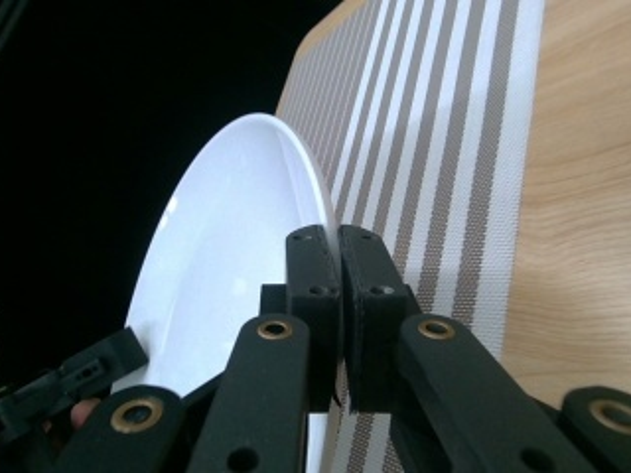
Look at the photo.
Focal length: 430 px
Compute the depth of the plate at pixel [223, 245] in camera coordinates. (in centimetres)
Depth: 21.4 cm.

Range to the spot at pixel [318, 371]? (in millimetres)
The camera is 78 mm from the spot at pixel [318, 371].

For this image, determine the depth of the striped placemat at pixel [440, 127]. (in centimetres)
The striped placemat at pixel [440, 127] sits about 24.7 cm away.

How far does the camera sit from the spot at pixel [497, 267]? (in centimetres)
I'd say 18.4 cm.

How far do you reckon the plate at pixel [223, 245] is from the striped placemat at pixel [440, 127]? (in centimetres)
Estimated: 13.9 cm.

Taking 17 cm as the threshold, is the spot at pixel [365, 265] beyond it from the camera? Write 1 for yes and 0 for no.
0

